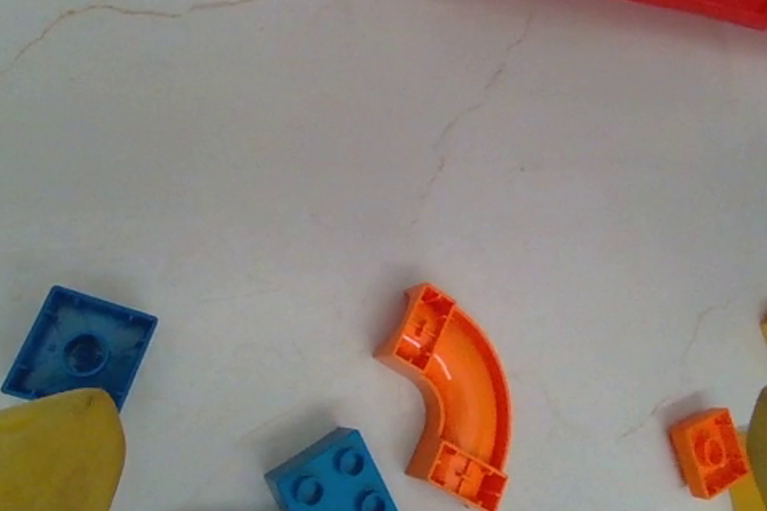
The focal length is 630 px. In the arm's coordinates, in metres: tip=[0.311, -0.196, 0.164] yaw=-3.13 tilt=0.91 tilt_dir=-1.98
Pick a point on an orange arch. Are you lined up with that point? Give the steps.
Orange arch: pixel (439, 346)
Spot straight below the gripper: (236, 419)
Error right in the picture ≈ 0.073 m
Error up in the picture ≈ 0.026 m
Picture right, in the arm's axes = (cos(yaw), sin(yaw)) = (cos(-3.13), sin(-3.13)) = (-1.000, -0.012)
Picture up, in the arm's axes = (-sin(yaw), cos(yaw)) = (0.012, -1.000)
Move = error right × picture right + error up × picture up = 0.073 × (-1.000, -0.012) + 0.026 × (0.012, -1.000) = (-0.073, -0.027) m
Target = tip + move = (0.311, -0.196) + (-0.073, -0.027) = (0.238, -0.223) m
Length of the move = √((-0.073)² + (-0.027)²) = 0.078 m
Lined up (within 0.02 m)? 0.078 ≥ 0.02, so no
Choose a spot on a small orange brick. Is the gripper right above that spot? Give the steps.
Small orange brick: pixel (705, 442)
Spot straight below the gripper: (236, 419)
Error right in the picture ≈ 0.213 m
Error up in the picture ≈ -0.011 m
Picture right, in the arm's axes = (cos(yaw), sin(yaw)) = (cos(-3.13), sin(-3.13)) = (-1.000, -0.012)
Picture up, in the arm's axes = (-sin(yaw), cos(yaw)) = (0.012, -1.000)
Move = error right × picture right + error up × picture up = 0.213 × (-1.000, -0.012) + (-0.011) × (0.012, -1.000) = (-0.213, 0.008) m
Target = tip + move = (0.311, -0.196) + (-0.213, 0.008) = (0.098, -0.188) m
Length of the move = √((-0.213)² + 0.008²) = 0.213 m
Lined up (within 0.02 m)? 0.213 ≥ 0.02, so no
